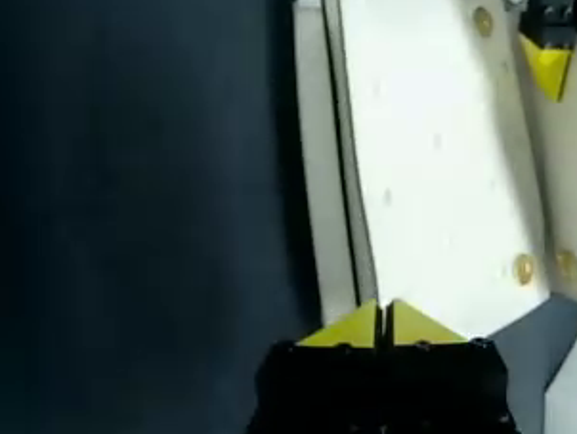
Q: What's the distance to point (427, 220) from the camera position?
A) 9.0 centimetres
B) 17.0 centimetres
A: B
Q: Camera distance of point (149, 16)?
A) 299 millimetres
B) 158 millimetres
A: B
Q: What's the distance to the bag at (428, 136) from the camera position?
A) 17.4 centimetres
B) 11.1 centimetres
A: A
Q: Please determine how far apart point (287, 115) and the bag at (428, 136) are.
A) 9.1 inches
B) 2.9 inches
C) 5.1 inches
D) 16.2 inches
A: B
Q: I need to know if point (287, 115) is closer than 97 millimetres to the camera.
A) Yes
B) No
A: B
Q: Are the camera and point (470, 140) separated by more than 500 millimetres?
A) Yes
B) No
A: B
